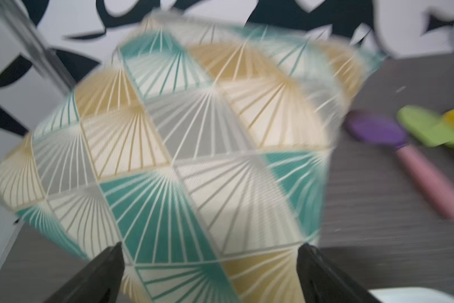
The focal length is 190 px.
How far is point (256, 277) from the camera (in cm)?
12.6
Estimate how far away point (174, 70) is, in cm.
18.2
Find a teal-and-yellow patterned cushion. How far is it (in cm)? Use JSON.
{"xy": [180, 133], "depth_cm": 14.9}
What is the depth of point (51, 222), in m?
0.170
